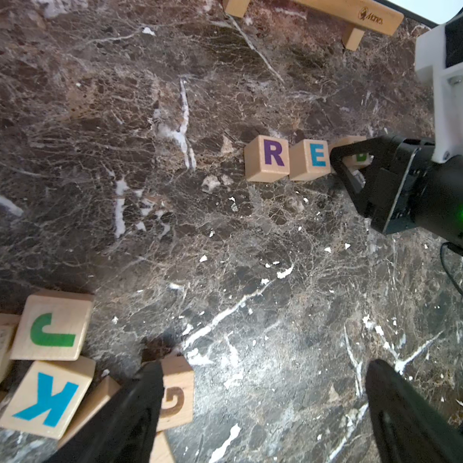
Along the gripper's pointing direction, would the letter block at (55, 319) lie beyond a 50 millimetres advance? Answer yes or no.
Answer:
No
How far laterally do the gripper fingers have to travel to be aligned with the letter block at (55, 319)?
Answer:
109 millimetres to the left or so.
